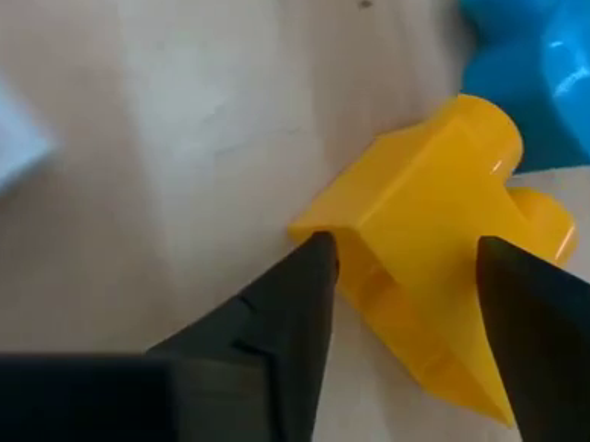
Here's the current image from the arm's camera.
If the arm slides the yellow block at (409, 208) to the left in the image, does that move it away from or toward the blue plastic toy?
away from
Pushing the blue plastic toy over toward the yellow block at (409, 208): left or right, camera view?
left
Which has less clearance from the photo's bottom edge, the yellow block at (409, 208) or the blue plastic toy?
the yellow block
